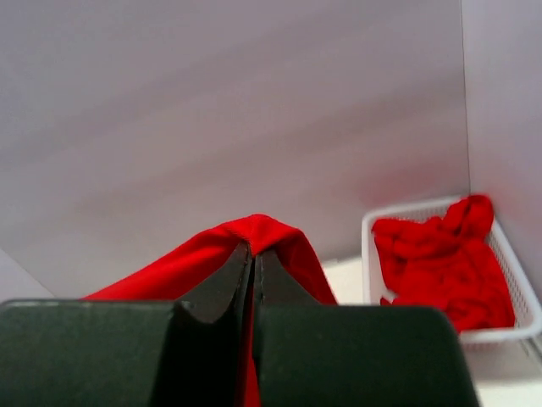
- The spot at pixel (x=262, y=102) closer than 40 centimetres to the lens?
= No.
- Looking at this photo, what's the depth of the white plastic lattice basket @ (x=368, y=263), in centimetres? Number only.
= 69.9
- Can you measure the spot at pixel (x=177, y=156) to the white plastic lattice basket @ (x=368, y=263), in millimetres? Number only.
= 473
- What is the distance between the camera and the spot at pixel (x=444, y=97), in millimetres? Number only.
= 642
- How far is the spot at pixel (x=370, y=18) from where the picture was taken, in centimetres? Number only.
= 56.7
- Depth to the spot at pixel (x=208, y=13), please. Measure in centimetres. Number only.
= 57.1
